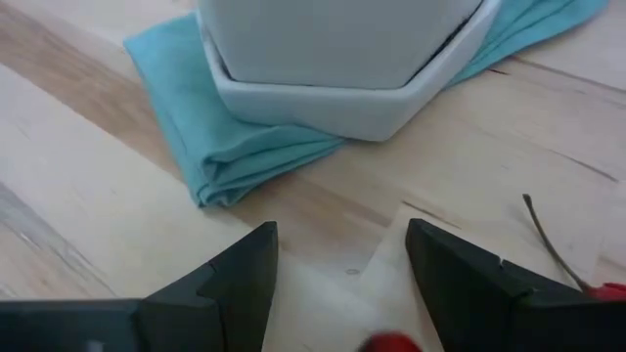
Looking down the gripper's axis, the fingertips are behind the teal cloth at (226, 147) by 1.1cm.
Relative to the jaws, the side-to-side position of the teal cloth at (226, 147) is 4.1cm to the left.
The side of the gripper that the thin stem at (549, 244) is on is the right.
The gap from the gripper tips to the white pot at (342, 59) is around 5.7cm.
The estimated depth of the thin stem at (549, 244) from the camera is 10.6cm.
In the wrist camera image, the vertical offset of the teal cloth at (226, 147) from the gripper's pointing line is 2.7cm up.
